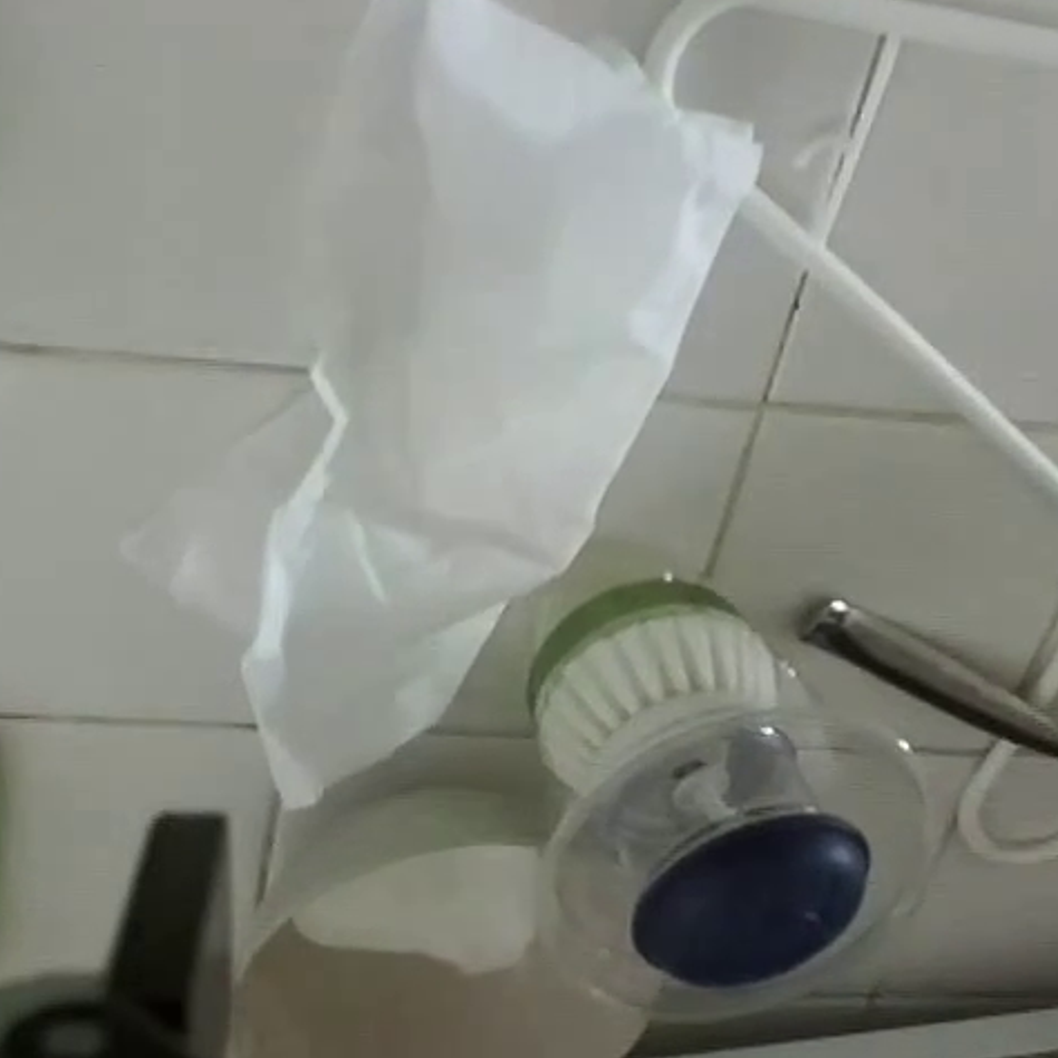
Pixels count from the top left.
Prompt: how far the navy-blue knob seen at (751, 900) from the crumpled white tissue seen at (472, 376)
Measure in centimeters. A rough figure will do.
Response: 14 cm.

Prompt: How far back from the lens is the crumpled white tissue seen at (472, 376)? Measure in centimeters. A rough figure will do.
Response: 39 cm.

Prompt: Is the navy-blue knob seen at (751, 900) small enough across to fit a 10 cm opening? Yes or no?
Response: Yes.

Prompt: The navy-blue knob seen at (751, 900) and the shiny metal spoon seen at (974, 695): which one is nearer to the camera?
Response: The navy-blue knob.

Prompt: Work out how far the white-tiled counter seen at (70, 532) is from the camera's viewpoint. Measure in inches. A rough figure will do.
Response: 17 in.

